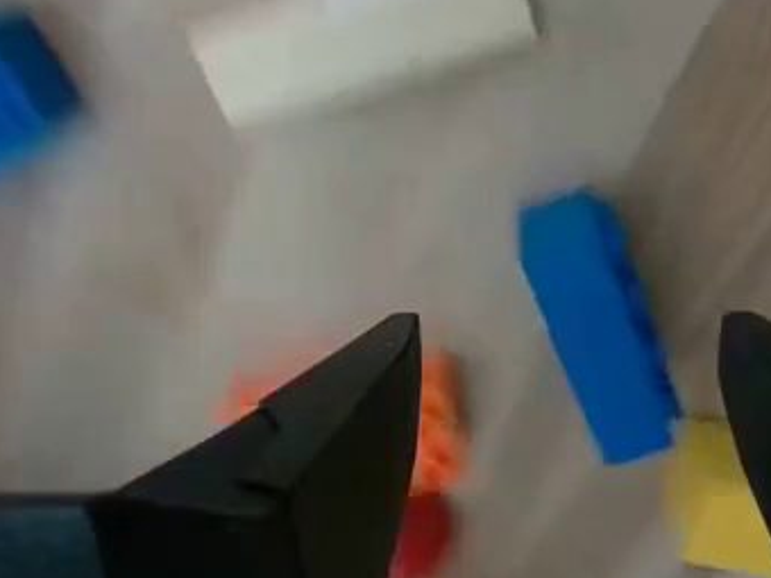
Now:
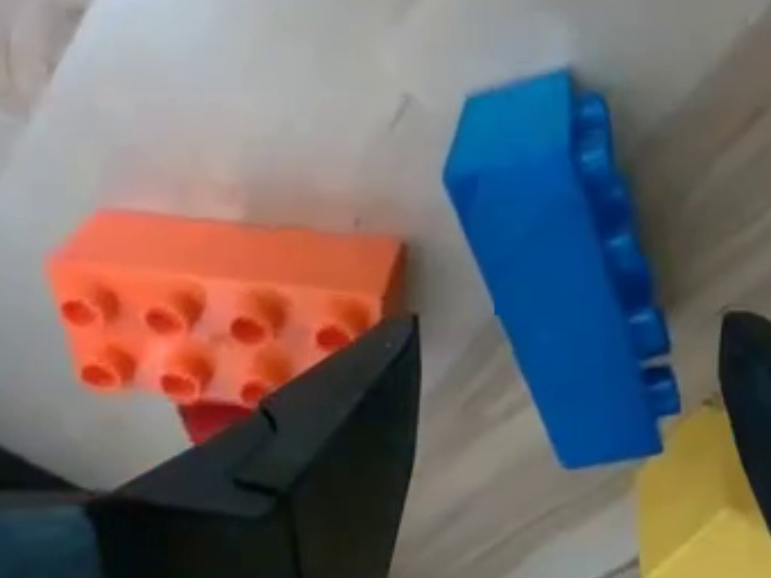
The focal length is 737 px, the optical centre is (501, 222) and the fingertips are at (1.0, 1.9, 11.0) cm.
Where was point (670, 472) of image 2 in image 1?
[682, 463]
